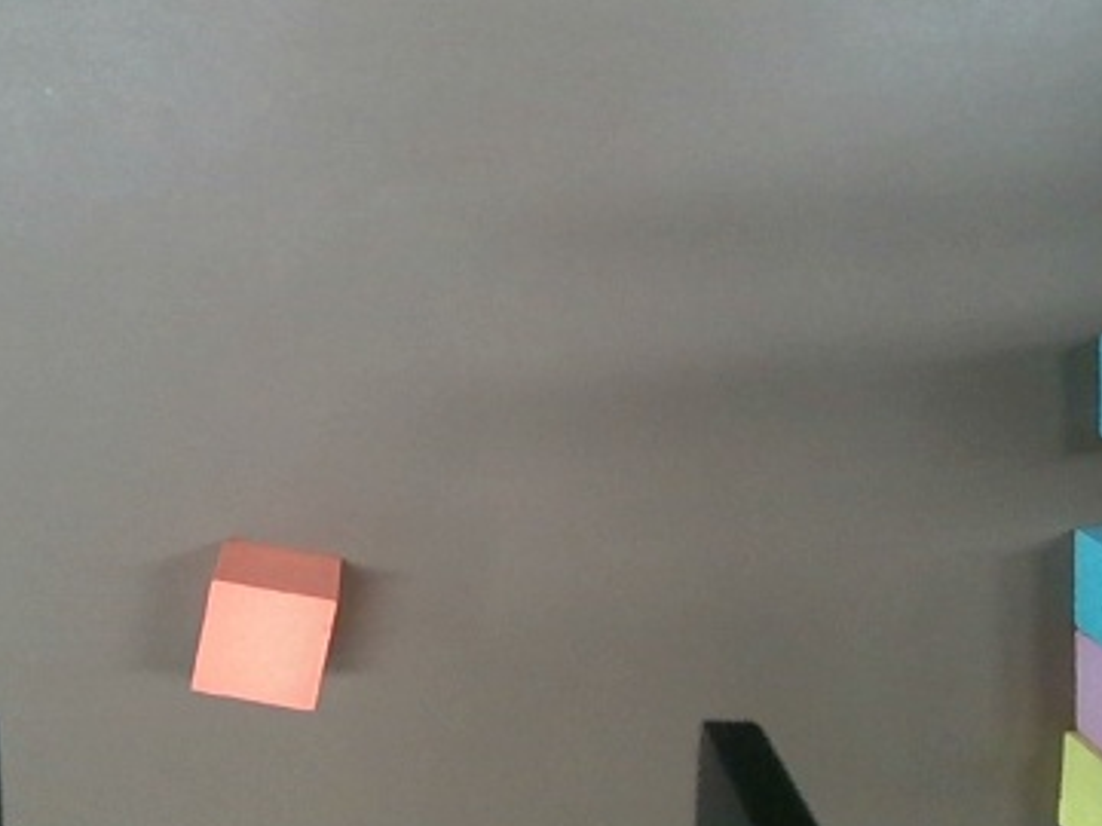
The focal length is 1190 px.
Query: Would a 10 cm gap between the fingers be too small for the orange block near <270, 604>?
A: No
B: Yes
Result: A
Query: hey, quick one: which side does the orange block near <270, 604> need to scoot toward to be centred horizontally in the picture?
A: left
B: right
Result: B
